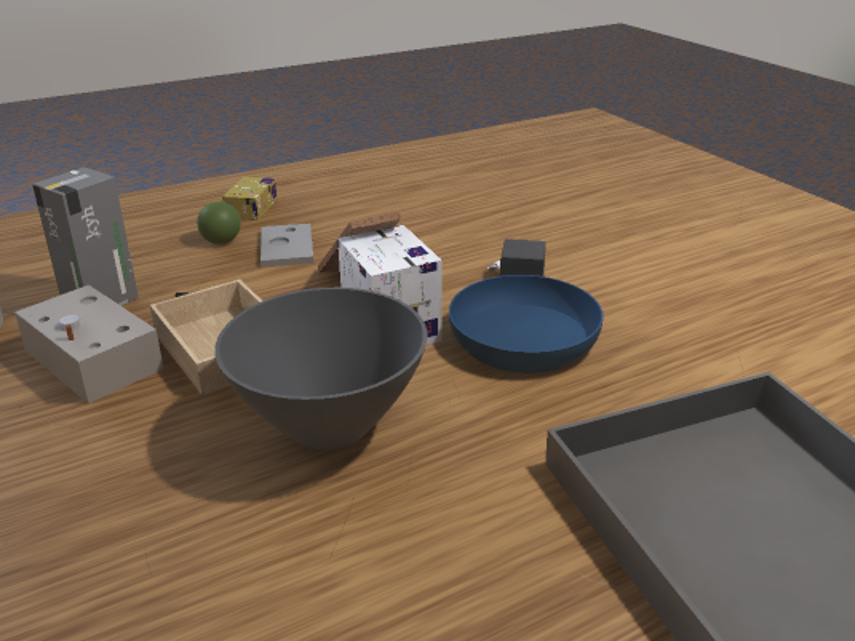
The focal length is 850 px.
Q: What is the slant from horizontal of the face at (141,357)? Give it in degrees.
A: 90
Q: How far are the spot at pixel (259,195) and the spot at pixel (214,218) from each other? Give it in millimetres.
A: 99
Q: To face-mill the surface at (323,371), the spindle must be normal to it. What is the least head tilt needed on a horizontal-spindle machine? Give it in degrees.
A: 35
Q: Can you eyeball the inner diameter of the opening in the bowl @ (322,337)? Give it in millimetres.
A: 155
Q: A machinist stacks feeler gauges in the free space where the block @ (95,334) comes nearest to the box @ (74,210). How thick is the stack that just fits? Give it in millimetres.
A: 7
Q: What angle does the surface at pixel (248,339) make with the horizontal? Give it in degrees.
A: 66
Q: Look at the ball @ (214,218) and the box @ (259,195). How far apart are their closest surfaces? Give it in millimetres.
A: 41
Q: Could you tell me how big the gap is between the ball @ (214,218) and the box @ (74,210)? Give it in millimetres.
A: 117
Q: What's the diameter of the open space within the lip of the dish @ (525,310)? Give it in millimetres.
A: 141
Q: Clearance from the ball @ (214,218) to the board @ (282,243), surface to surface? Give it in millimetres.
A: 25
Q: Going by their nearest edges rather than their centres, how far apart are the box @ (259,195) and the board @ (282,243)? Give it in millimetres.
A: 39
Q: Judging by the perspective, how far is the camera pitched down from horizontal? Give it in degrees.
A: 31
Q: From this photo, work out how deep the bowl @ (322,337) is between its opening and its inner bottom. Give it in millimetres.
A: 81
